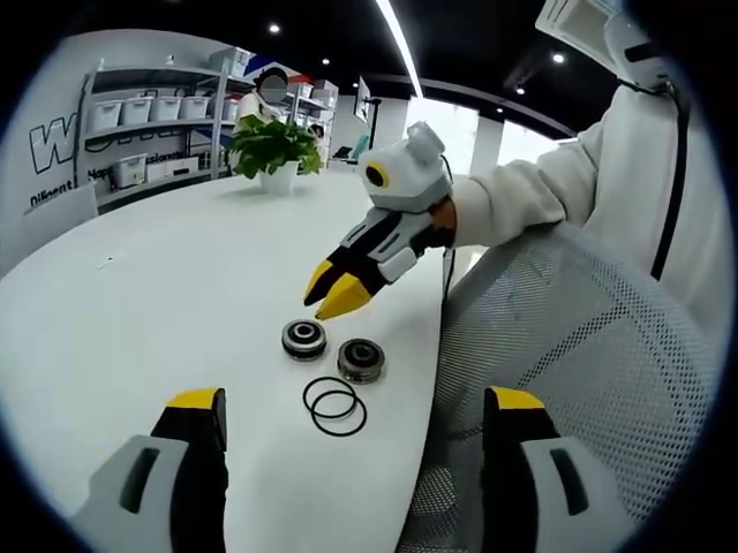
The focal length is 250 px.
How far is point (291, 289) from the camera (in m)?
0.319
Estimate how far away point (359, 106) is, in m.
1.666
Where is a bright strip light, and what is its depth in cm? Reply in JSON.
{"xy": [413, 74], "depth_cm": 334.0}
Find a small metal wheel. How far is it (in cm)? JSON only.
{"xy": [303, 336], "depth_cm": 21.9}
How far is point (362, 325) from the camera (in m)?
0.279
